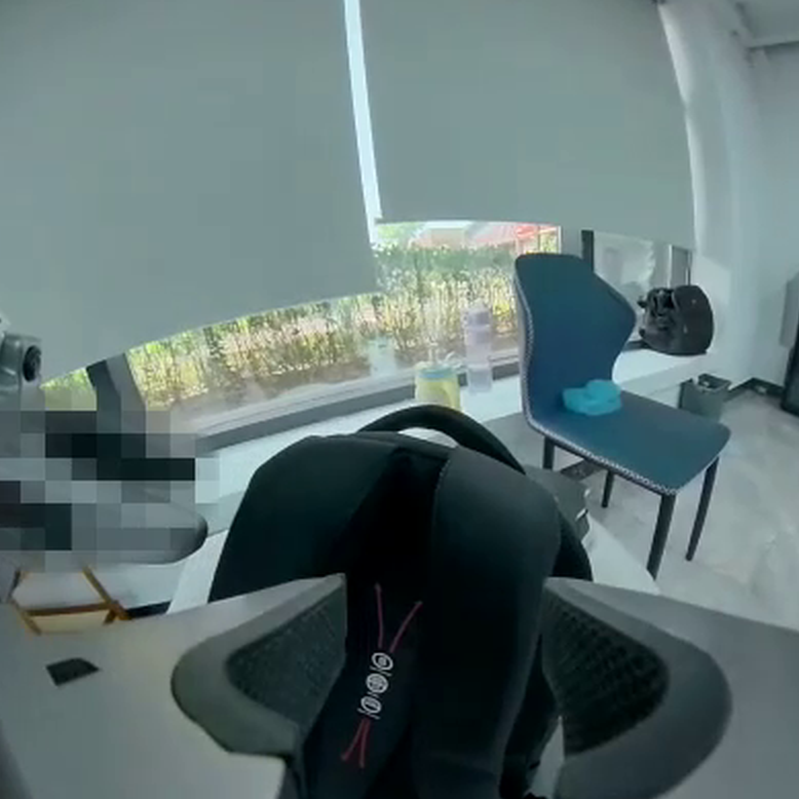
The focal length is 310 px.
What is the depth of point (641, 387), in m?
1.229
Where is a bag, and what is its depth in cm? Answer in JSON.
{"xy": [676, 315], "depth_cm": 139.2}
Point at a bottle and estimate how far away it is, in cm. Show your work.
Pixel: (475, 319)
Endpoints: (476, 304), (481, 391)
Apparent size = sqrt((481 - 476)^2 + (391 - 304)^2) = 87 px
True size: about 30.0 cm
Depth = focal length * true size / apparent size = 310 * 30.0 / 87 = 106.9 cm
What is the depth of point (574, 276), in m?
0.816
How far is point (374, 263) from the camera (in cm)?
84.9
